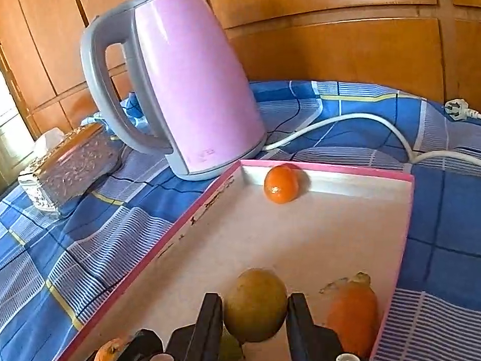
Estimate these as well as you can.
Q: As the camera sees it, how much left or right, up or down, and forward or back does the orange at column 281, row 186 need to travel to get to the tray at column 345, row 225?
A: 5.3cm right, 3.6cm down, 3.4cm back
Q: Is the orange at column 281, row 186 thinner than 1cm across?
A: nope
